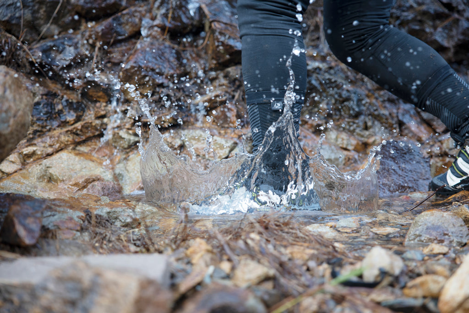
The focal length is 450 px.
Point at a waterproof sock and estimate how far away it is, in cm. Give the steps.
Pixel: (269, 118)
Edges: (251, 127), (302, 101)
Span in pixels = √((302 − 251)² + (127 − 101)²) = 57 px
True span ≈ 10.5 cm
Distance = focal length × true span ÷ span in pixels = 450 × 10.5 ÷ 57 = 82.9 cm
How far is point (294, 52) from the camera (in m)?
0.800
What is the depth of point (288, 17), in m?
0.801
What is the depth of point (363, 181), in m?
0.943
